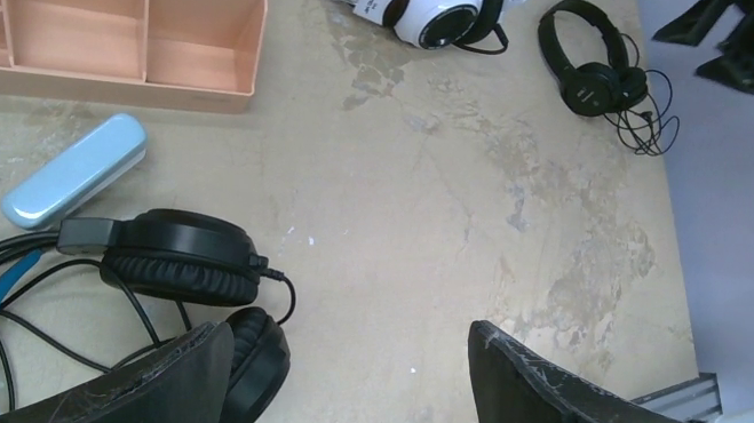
Q1. Based on the photo, which is farther from the gripper's fingertips: the white-and-black headset at (443,6) or the blue-banded headset at (180,255)?
A1. the white-and-black headset

Q2. Along the horizontal axis of the image, is the white-and-black headset at (443,6) left or right of the peach desk organizer at (126,37)?
A2. right

Q3. The blue-banded headset at (180,255) remains still. In the picture, must the peach desk organizer at (126,37) travel down or up to get to it?
A3. down

